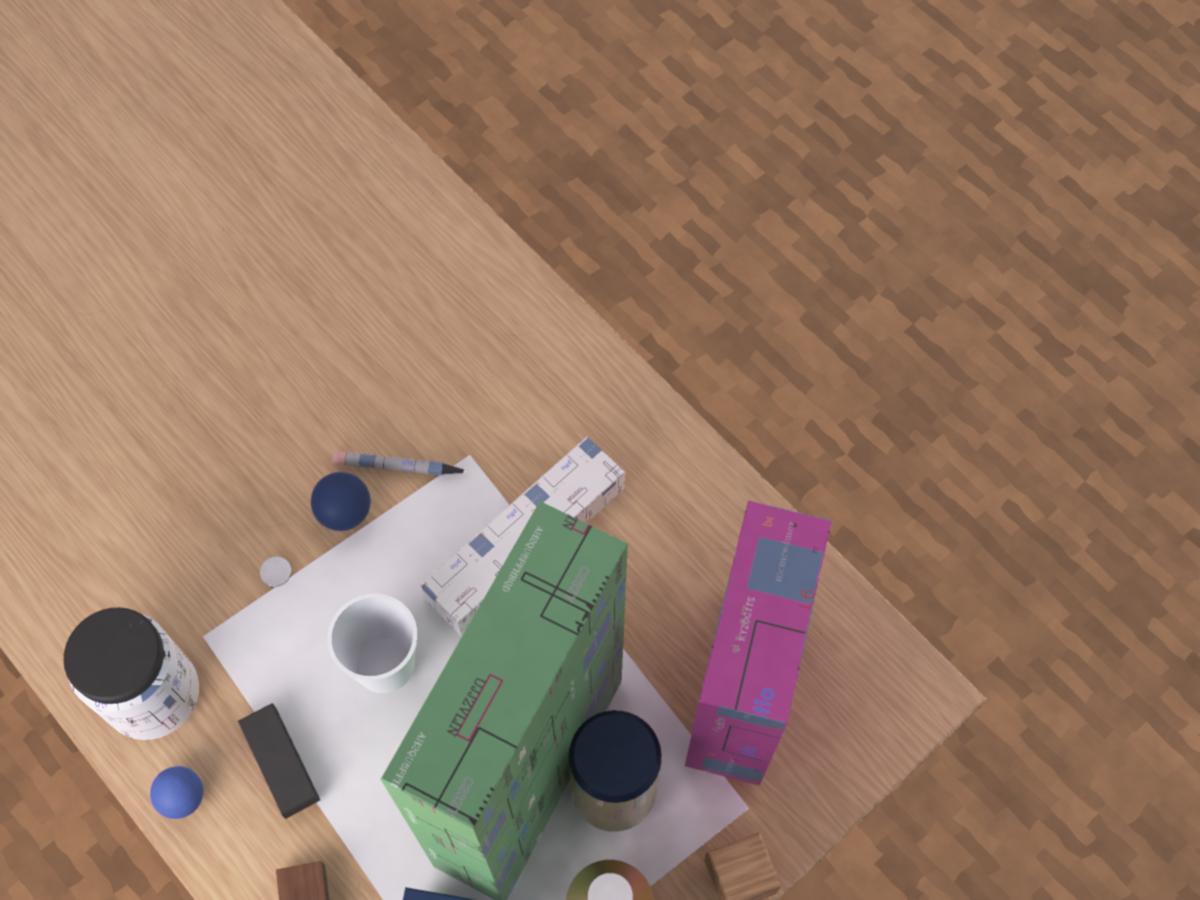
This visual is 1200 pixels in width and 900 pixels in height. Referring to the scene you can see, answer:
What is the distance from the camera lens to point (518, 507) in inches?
51.01

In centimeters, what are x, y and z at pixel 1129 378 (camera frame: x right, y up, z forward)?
(68.3, 9.2, 206.7)

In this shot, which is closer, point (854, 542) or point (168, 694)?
point (168, 694)

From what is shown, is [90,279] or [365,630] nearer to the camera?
[365,630]

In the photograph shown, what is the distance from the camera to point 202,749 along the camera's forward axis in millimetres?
1257

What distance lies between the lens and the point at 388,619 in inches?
49.43

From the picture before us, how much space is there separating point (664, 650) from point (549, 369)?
10.60 inches

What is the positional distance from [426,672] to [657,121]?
1.159 meters

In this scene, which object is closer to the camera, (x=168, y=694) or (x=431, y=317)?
(x=168, y=694)

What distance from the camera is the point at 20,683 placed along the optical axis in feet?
6.258

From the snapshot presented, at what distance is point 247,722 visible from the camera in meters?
1.244

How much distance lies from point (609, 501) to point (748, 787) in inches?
10.26

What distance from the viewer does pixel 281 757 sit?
1.234m

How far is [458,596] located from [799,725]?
0.288 metres

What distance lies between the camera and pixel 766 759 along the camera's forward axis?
3.810 ft

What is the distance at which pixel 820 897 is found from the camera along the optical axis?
180.9 cm

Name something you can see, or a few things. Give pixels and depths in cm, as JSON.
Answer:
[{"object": "cup", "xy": [374, 642], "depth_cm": 128.5}]

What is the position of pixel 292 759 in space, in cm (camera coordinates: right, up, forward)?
(-23.7, -23.8, 123.3)
